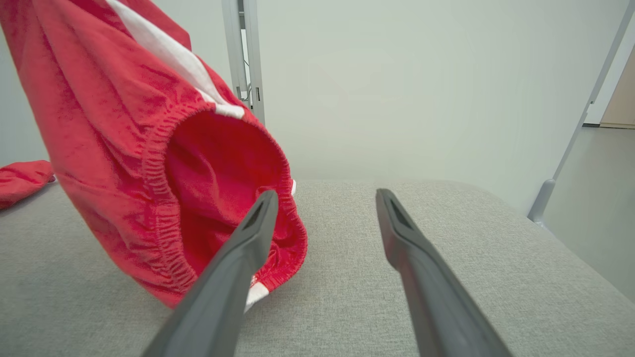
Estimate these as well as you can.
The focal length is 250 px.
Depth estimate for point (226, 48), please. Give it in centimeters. Approximately 62.4 cm
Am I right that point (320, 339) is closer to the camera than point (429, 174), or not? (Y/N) Y
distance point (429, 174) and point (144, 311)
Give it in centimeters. Approximately 78.1 cm
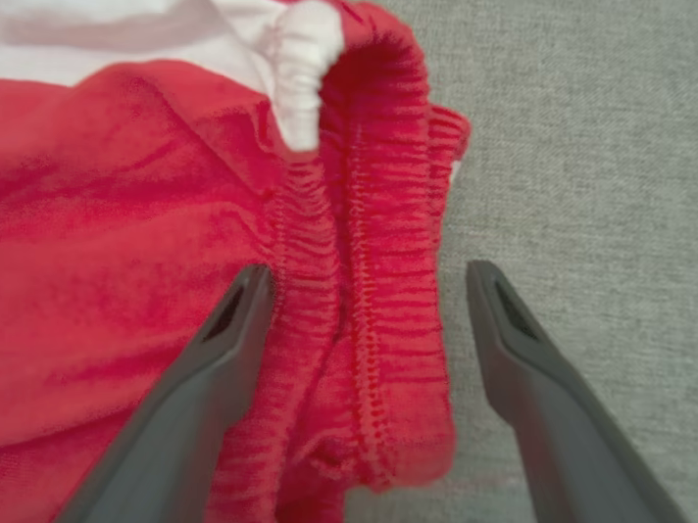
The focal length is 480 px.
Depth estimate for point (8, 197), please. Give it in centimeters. Approximately 11.6 cm
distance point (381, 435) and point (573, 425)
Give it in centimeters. Approximately 4.0 cm
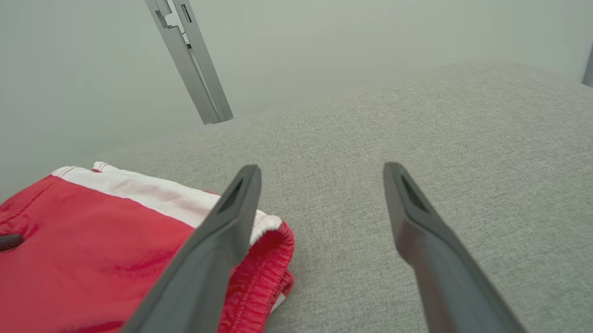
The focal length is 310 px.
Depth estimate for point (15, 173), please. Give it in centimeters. Approximately 77.9 cm
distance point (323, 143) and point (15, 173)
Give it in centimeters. Approximately 87.0 cm
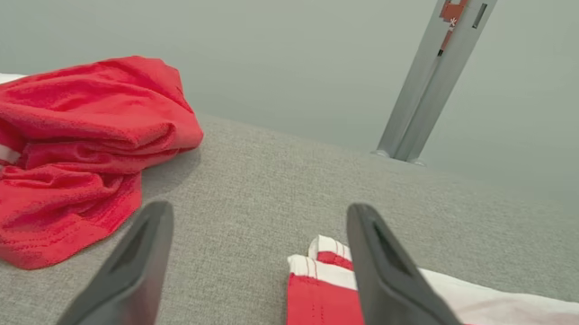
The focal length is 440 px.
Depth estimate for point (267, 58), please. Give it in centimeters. Approximately 70.8 cm
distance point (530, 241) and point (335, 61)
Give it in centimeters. Approximately 42.3 cm
